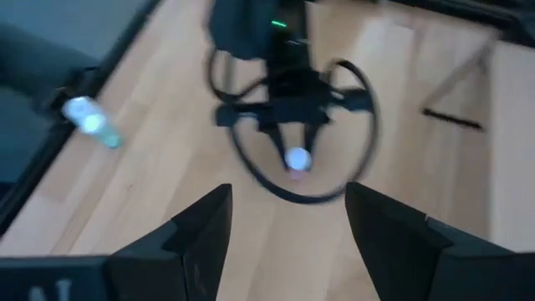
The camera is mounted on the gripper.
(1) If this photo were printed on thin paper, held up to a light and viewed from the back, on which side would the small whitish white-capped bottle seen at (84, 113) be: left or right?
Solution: Right.
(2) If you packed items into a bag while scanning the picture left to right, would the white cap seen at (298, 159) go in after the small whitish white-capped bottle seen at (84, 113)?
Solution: Yes.
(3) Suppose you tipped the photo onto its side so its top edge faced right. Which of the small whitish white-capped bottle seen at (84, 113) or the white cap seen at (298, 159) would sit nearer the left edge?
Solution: The white cap.
